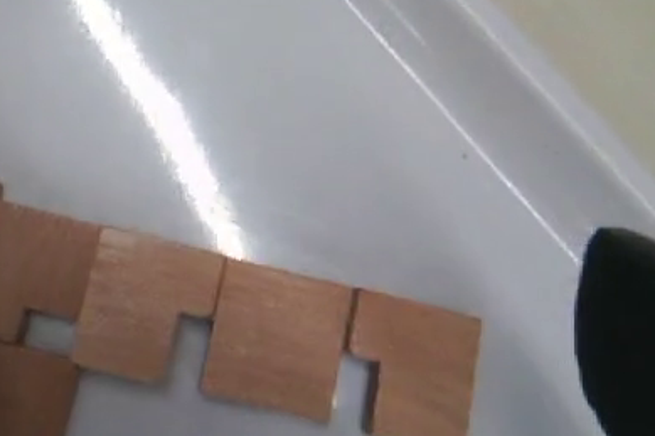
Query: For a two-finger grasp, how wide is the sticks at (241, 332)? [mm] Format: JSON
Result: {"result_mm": 25}
